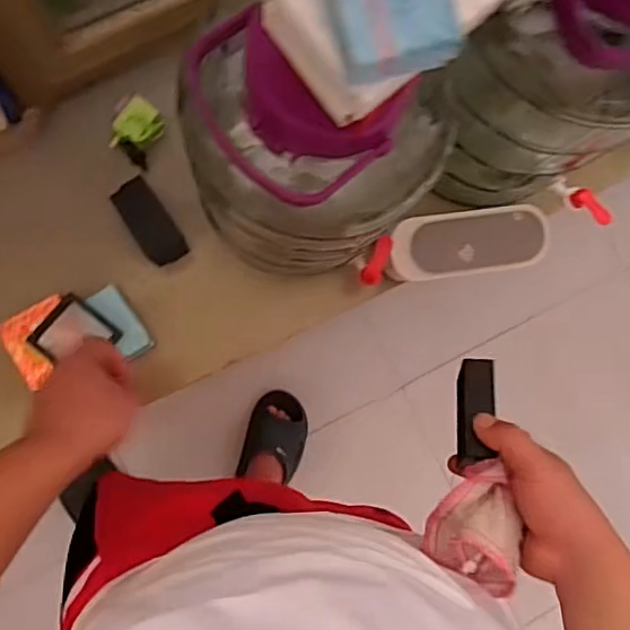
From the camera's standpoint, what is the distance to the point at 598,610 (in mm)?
425

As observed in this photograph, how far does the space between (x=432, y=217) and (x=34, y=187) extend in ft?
1.529

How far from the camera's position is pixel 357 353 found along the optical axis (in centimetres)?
138.0

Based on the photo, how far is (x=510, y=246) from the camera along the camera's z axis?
2.405ft

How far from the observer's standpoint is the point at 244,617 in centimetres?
28.1

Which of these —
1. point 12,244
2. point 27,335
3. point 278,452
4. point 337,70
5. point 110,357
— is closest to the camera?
point 337,70

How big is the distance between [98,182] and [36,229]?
9.5cm

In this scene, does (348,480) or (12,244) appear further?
(348,480)

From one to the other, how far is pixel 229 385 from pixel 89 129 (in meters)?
0.693

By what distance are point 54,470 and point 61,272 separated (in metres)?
0.428

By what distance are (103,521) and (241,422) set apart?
0.740 meters

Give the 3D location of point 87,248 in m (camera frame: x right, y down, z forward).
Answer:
(-0.278, -0.079, 0.818)

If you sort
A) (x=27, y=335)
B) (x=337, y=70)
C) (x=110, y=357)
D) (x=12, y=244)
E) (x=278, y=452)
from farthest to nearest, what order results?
(x=278, y=452), (x=12, y=244), (x=27, y=335), (x=110, y=357), (x=337, y=70)

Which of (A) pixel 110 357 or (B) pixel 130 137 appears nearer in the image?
(A) pixel 110 357

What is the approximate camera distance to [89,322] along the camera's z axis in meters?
0.700

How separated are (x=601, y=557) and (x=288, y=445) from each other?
89.9 cm

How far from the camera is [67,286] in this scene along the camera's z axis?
82.6 cm

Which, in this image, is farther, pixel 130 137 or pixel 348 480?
pixel 348 480

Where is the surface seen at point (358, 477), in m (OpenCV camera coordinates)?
(0.096, 0.351, 1.386)

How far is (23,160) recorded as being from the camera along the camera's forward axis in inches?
30.32

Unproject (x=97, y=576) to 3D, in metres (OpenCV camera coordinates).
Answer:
(-0.190, 0.232, 0.574)

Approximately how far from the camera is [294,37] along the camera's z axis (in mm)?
336

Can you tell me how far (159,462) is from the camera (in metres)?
1.307
